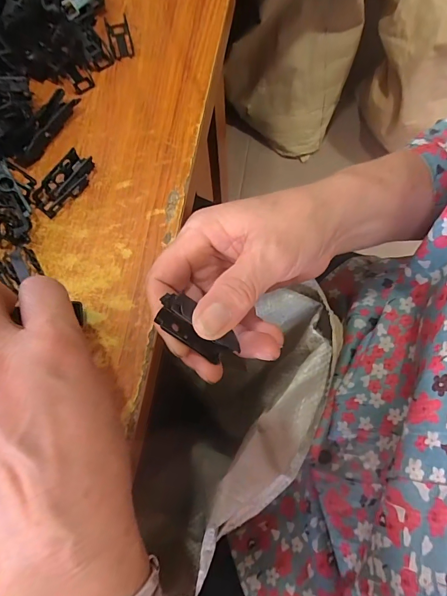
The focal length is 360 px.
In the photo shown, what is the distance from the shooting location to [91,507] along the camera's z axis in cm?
15.5

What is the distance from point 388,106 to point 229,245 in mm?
810

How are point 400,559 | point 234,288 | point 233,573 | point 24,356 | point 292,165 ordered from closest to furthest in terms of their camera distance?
point 24,356 → point 234,288 → point 400,559 → point 233,573 → point 292,165

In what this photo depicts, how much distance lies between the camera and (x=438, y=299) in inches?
9.61

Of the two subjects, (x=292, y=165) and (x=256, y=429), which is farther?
(x=292, y=165)

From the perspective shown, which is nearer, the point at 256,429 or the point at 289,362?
the point at 256,429

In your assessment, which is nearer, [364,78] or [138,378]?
[138,378]

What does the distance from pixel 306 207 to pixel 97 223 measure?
0.509 feet

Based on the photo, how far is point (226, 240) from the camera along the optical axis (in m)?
0.205

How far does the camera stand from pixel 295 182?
101.1 centimetres

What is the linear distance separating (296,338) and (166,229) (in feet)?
0.579

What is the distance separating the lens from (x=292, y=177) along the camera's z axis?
99.3 centimetres

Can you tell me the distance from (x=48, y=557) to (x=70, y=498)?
0.82 inches

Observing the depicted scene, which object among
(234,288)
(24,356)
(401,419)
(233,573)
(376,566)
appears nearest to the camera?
(24,356)

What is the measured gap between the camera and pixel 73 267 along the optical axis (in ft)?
0.853

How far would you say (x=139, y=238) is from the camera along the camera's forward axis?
0.868ft

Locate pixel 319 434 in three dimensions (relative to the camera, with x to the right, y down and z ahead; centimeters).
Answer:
(8.4, 11.9, 31.7)

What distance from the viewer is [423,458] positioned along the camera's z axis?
21.3 cm

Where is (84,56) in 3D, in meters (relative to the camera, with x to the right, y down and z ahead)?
(-0.119, -0.206, 0.311)

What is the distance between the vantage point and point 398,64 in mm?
761

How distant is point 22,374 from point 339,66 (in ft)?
3.302

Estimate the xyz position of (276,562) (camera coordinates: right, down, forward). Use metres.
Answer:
(0.049, 0.243, 0.334)

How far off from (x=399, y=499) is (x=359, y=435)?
8.2 cm
